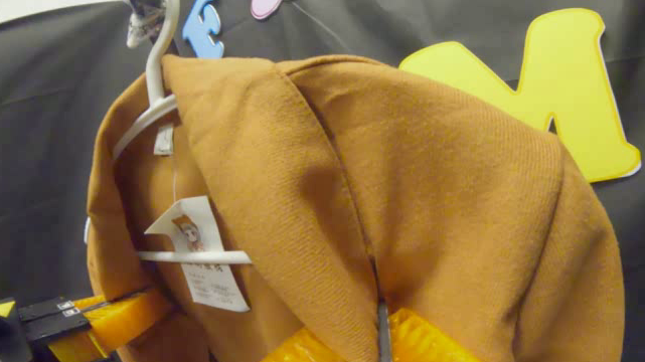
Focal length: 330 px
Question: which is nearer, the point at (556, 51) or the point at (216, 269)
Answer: point at (216, 269)

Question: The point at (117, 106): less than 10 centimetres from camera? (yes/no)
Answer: no

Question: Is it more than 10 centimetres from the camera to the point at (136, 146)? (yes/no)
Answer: yes

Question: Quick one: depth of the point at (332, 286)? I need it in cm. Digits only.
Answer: 10

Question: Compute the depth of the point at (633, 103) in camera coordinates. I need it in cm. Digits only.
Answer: 28

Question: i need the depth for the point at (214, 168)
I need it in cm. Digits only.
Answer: 11

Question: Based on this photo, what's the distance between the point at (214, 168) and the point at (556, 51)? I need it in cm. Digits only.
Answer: 49

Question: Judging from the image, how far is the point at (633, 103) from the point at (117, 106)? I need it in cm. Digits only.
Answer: 59

